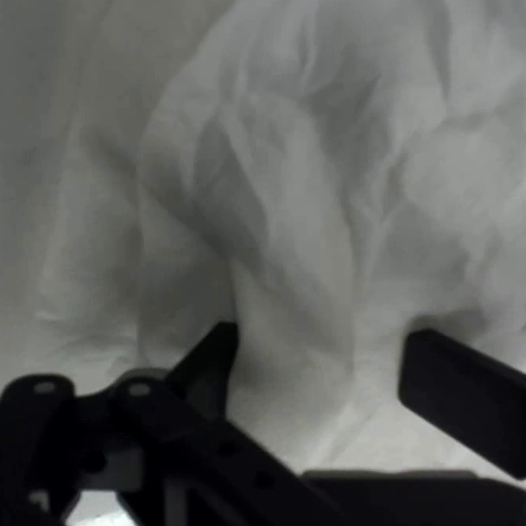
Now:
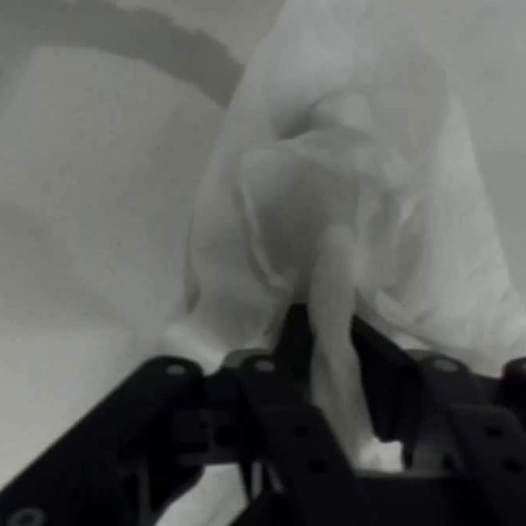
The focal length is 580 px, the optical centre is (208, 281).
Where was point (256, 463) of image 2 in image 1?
on the gripper
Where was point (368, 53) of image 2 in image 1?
out of view
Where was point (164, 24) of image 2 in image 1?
out of view
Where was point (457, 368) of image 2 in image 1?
on the gripper
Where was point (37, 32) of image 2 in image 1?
out of view
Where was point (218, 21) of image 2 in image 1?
out of view
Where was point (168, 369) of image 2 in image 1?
on the gripper
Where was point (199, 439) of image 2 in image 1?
on the gripper
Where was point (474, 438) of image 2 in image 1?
on the gripper
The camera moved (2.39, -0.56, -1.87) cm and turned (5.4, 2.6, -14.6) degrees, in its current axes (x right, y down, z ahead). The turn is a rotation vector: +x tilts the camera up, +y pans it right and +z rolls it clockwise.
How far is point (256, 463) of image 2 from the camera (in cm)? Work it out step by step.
Same point in image 1: it moves with the camera, so can't triangulate
Depth ≈ 8.9 cm
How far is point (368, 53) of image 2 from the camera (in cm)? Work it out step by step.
Same point in image 1: out of view, so can't triangulate
Depth ≈ 15.8 cm
